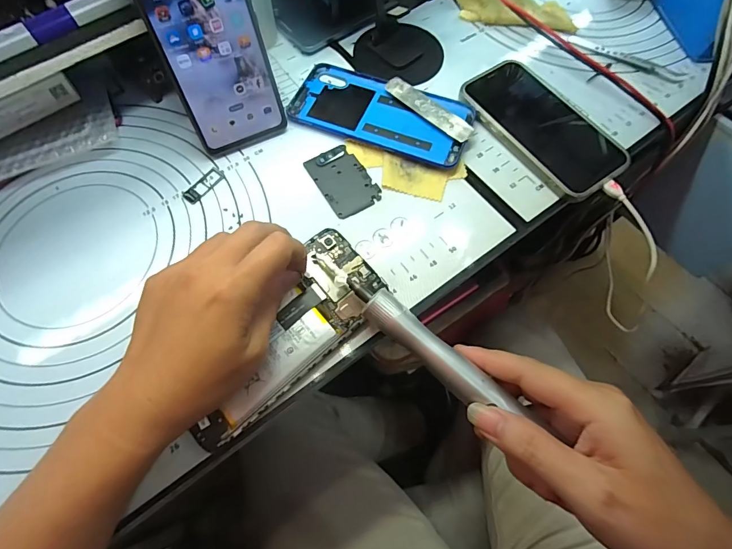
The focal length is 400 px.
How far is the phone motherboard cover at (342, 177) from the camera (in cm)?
34.2
